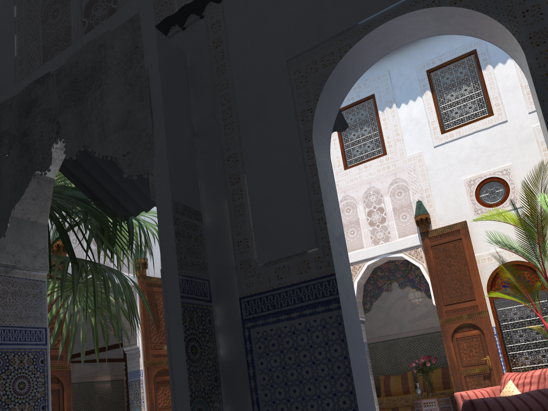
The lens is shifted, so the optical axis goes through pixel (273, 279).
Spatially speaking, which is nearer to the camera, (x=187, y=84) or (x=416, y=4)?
(x=416, y=4)

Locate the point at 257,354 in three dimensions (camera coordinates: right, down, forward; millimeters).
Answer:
(-63, 280, 1762)

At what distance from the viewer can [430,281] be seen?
593cm

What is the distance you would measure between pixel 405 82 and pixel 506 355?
3872mm

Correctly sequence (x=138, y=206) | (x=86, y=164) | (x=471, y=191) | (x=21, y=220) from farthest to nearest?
1. (x=471, y=191)
2. (x=138, y=206)
3. (x=86, y=164)
4. (x=21, y=220)

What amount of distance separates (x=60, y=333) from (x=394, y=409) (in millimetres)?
5226

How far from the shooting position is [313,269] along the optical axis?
1686mm

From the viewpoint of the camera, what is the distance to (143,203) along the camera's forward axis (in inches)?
124

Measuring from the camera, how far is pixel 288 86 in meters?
1.84

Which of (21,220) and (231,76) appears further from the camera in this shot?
(21,220)

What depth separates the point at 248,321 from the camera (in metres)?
1.80

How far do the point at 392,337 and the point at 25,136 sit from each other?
7278 millimetres

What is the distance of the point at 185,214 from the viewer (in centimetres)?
189

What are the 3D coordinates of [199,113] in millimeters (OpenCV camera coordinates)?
(-333, -741, 2094)

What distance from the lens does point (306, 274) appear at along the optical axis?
1.70 metres

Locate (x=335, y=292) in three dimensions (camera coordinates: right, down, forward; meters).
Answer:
(0.22, 0.04, 1.63)

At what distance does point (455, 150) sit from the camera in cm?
605

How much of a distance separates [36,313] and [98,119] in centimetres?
108

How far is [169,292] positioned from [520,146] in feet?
18.0

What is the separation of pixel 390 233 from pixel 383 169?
92 centimetres

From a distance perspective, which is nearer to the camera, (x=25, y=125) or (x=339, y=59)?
(x=339, y=59)

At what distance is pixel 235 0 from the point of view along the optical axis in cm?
204

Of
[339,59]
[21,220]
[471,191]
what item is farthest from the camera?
[471,191]
